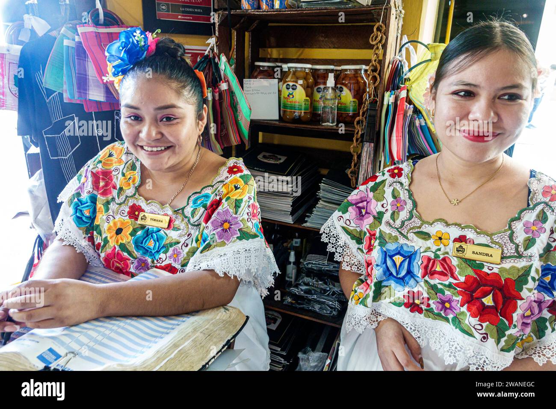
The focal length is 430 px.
What's the z-distance of the blue flower hair clip from the camera? Round it.
~77 cm
Out of the gold chain necklace at (458, 200) and the glass jar with pickled vegetables at (297, 93), which one is the farther away?
the glass jar with pickled vegetables
Distance of the name tag at (477, 253) from the lens? Round it.
~70 cm
Tell me how far into the scene the point at (452, 111) sits, measured from the camera. Round it.
~70 cm
